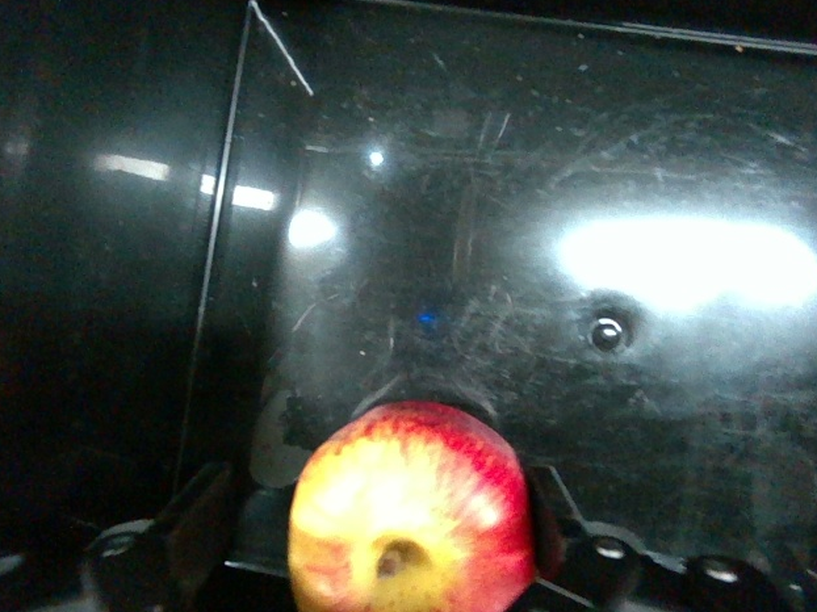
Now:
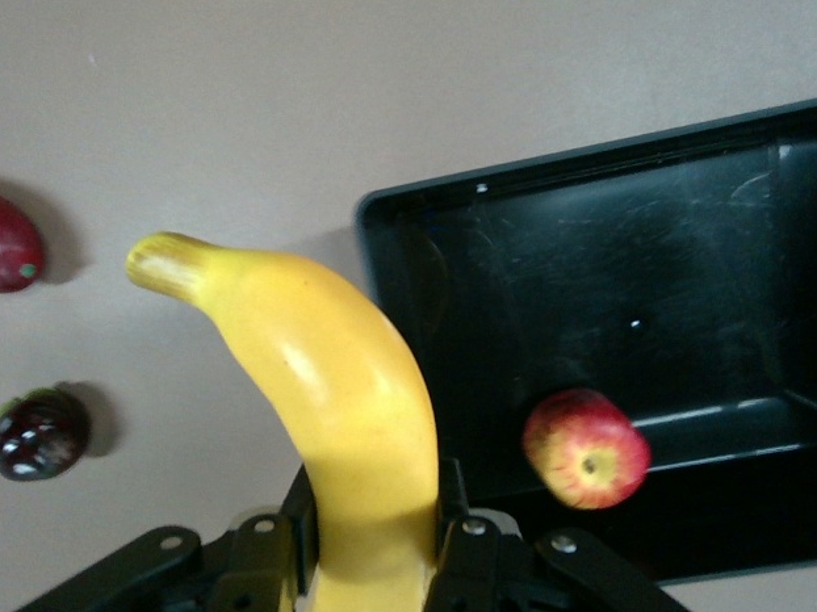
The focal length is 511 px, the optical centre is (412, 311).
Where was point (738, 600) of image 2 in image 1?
out of view
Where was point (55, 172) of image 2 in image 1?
out of view
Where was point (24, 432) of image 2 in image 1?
out of view
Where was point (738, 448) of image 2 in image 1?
out of view
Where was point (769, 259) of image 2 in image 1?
out of view
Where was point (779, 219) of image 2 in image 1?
out of view
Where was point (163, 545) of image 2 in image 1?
on the gripper
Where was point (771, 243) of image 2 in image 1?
out of view
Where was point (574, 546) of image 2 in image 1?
on the gripper
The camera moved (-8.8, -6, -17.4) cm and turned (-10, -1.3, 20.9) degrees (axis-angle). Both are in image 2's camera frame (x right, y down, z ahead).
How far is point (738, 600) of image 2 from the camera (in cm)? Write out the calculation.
Same point in image 1: out of view, so can't triangulate
Estimated depth ≈ 39.1 cm
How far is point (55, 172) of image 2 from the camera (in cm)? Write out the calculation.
Same point in image 1: out of view, so can't triangulate
Estimated depth ≈ 35.5 cm
